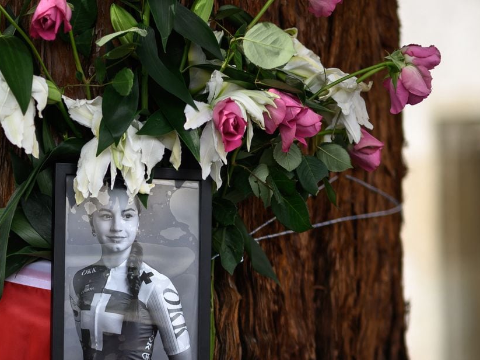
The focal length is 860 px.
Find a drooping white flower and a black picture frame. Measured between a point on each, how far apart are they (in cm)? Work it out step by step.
Drooping white flower: at (210, 131), depth ≈ 93.2 cm
Black picture frame: at (192, 272), depth ≈ 99.4 cm
Gap in the image plane ≈ 15.9 cm
Depth gap = 99.4 − 93.2 = 6.2 cm
Total distance = √(gap in the image plane² + depth gap²) = √(15.9² + 6.2²) = 17.1 cm
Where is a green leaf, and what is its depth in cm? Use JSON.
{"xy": [2, 255], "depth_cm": 95.8}
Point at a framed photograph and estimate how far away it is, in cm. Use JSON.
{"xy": [132, 278], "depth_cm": 98.3}
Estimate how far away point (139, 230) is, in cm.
98.5
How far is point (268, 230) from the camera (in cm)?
118.2
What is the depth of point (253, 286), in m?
1.170
